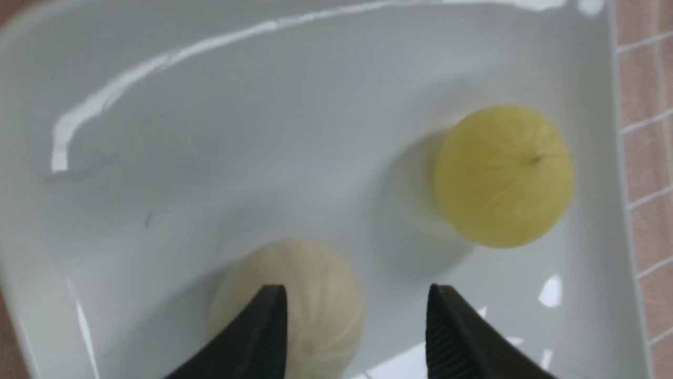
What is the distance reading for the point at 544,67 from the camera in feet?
0.740

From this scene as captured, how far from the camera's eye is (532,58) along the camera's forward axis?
0.218m

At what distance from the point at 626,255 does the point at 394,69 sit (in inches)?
6.70

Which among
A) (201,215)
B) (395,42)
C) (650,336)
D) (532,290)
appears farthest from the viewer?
(650,336)

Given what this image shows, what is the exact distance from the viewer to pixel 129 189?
0.500 feet

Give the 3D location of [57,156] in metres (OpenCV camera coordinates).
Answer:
(-0.082, -0.011, 0.138)

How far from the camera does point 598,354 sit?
9.42 inches

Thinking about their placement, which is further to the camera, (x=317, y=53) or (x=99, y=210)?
(x=317, y=53)

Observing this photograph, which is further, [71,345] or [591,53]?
[591,53]

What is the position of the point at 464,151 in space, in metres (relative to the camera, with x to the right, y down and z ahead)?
(0.046, -0.016, 0.174)

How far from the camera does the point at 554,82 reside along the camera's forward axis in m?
0.230

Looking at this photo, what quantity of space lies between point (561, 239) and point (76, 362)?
209 mm

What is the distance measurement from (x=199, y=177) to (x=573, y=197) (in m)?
0.182

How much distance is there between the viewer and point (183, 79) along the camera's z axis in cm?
15.5

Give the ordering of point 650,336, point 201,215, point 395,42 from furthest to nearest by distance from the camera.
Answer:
point 650,336 > point 395,42 > point 201,215

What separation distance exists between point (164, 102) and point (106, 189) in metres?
0.033

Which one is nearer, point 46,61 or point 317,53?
point 46,61

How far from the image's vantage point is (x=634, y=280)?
0.260 m

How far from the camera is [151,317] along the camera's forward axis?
0.522 feet

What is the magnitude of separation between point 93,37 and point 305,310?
0.330 ft

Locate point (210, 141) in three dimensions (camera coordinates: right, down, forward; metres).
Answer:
(-0.044, -0.019, 0.163)

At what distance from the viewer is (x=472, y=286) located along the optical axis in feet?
0.698

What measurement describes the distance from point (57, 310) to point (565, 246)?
0.707ft
